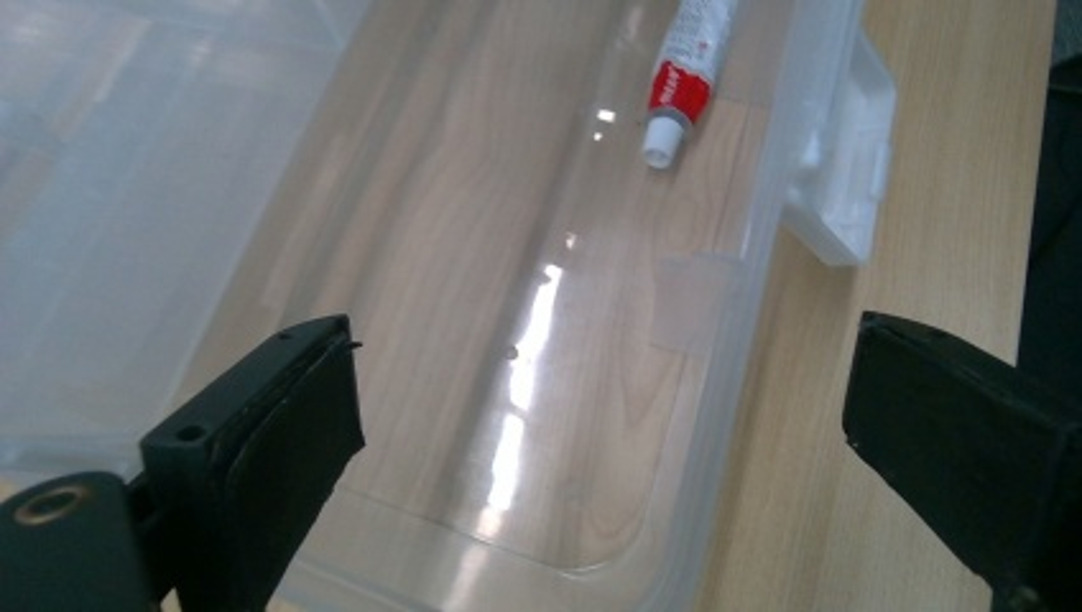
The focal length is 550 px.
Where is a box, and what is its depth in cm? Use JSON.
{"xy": [542, 271], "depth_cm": 23.9}
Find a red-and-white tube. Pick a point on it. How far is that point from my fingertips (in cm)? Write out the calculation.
Where the fingertips would meet: pixel (591, 337), depth ≈ 11.2 cm
Red-and-white tube: pixel (697, 39), depth ≈ 23.6 cm
Forward = object depth - fingertip depth = 23.6 - 11.2 = 12.4 cm
Right of the fingertips ≈ 5.8 cm
Down from the fingertips ≈ -12.1 cm
Total distance = √(forward² + right² + down²) = √(12.4² + 5.8² + (-12.1)²) = 18.3 cm
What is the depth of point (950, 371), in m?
0.072
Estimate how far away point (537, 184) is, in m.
0.252
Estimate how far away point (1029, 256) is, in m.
0.222
